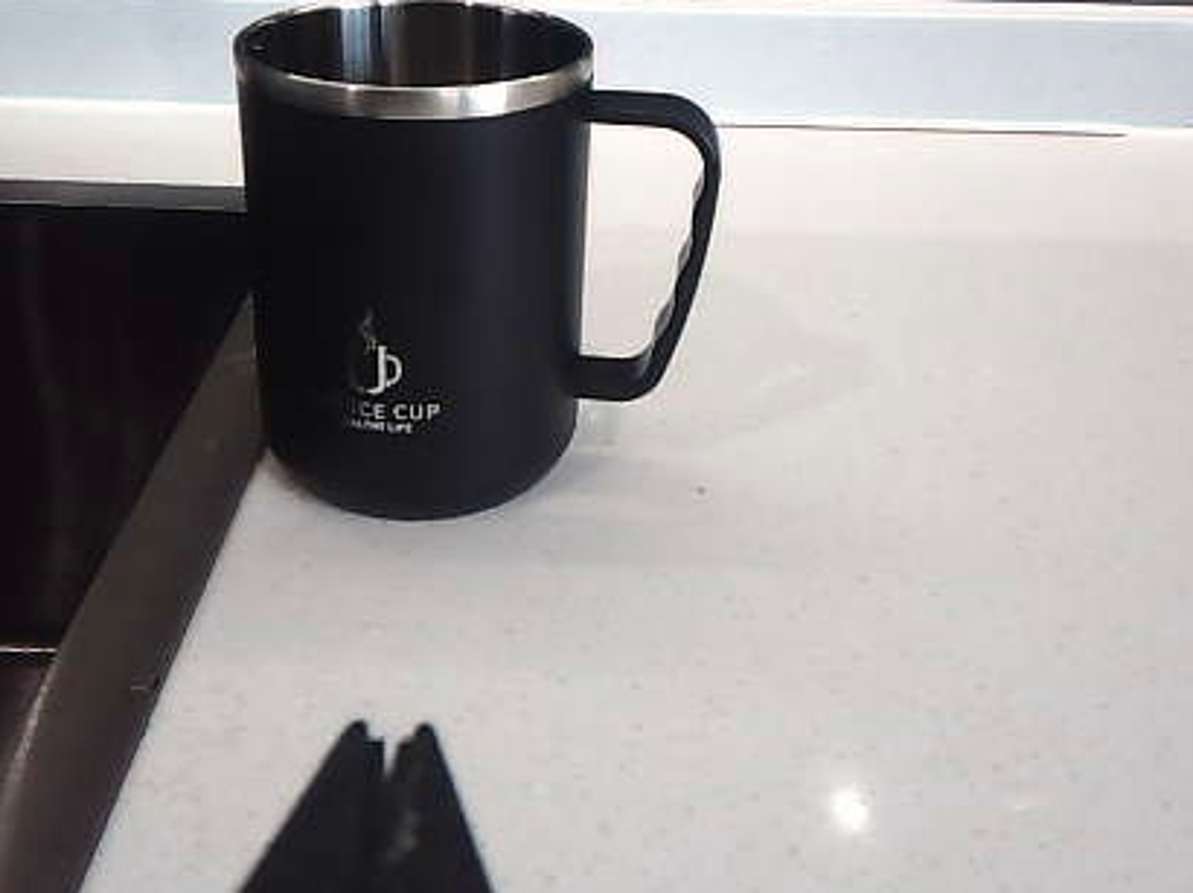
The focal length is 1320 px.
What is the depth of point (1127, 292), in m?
0.458
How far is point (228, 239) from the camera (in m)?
0.481
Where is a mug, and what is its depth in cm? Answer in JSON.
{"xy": [420, 286], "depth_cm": 27.6}
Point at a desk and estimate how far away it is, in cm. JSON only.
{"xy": [970, 536], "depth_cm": 32.6}
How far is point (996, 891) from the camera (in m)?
0.231
